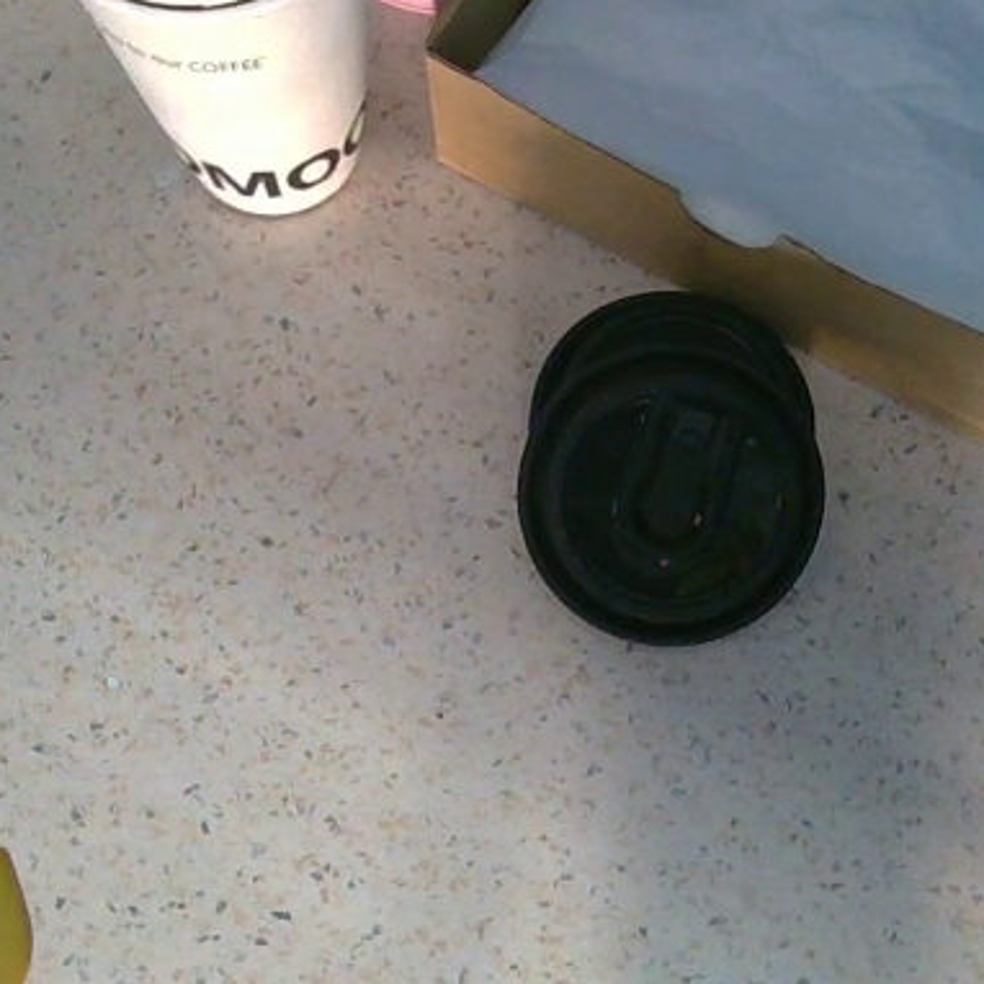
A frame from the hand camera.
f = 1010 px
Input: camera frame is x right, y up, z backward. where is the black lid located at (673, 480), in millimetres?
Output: 46, 12, -283
